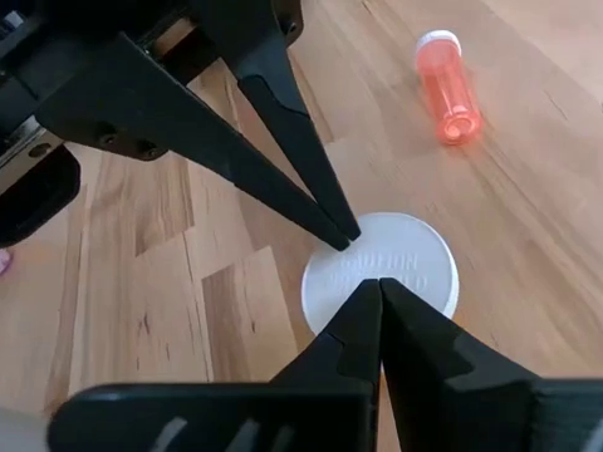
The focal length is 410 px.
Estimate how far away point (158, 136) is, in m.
0.108
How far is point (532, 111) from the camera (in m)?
0.158
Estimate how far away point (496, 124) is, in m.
0.160
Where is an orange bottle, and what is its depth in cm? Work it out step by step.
Pixel: (440, 63)
Opposite edges: (426, 93), (466, 81)
Apparent size = √((466 - 426)² + (93 - 81)²) = 42 px
Actual size ≈ 1.7 cm
Distance from the camera = focal length × actual size / apparent size = 410 × 1.7 / 42 = 16.6 cm
